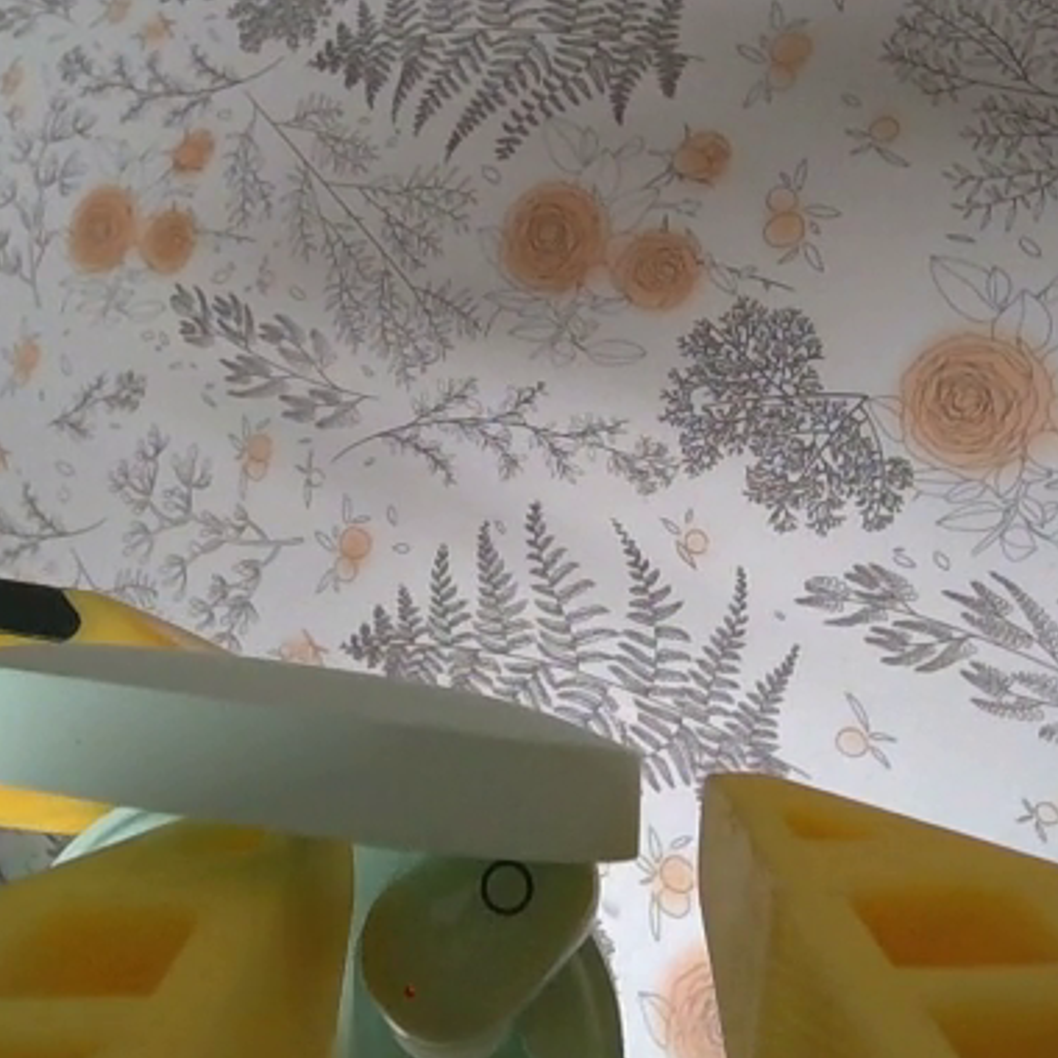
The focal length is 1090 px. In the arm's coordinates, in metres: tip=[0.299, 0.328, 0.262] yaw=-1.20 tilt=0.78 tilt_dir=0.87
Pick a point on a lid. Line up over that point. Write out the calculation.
Lid: at (279, 755)
Going straight down, the gripper lands at: (525, 825)
Gap right in the image ≈ -0.006 m
Gap up in the image ≈ 0.008 m
Image right, in the arm's axes = (cos(yaw), sin(yaw)) = (cos(-1.20), sin(-1.20)) = (0.362, -0.932)
Image up, in the arm's axes = (-sin(yaw), cos(yaw)) = (0.932, 0.362)
Move = gap right · image right + gap up · image up = -0.006 · (0.362, -0.932) + 0.008 · (0.932, 0.362) = (0.005, 0.008) m
Goal = tip + move = (0.299, 0.328) + (0.005, 0.008) = (0.304, 0.336) m
Length of the move = √(0.005² + 0.008²) = 0.009 m
Lined up to begin with (within 0.02 m)? 0.009 < 0.02, so yes
